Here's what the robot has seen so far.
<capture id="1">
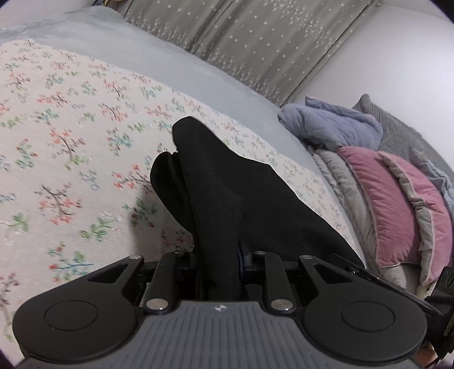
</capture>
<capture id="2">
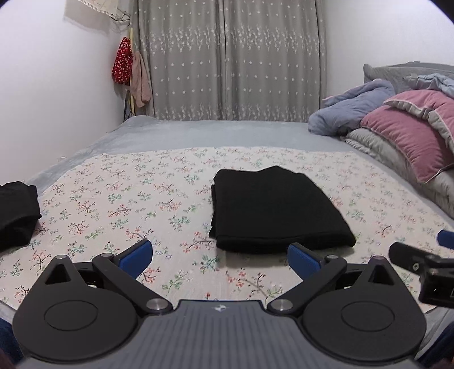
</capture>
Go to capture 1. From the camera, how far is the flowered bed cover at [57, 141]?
Around 0.199 m.
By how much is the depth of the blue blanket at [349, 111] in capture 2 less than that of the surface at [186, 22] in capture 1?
0.554 m.
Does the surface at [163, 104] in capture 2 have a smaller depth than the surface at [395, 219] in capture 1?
No.
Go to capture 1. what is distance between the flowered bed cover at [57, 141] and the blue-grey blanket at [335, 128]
Around 1.085 m.
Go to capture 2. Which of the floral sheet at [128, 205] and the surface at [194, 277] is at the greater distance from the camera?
The floral sheet at [128, 205].
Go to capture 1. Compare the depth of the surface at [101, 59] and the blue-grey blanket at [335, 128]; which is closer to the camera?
The surface at [101, 59].
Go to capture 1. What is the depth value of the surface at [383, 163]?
Around 0.672 m.
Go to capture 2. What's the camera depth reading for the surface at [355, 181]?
Around 0.522 m.
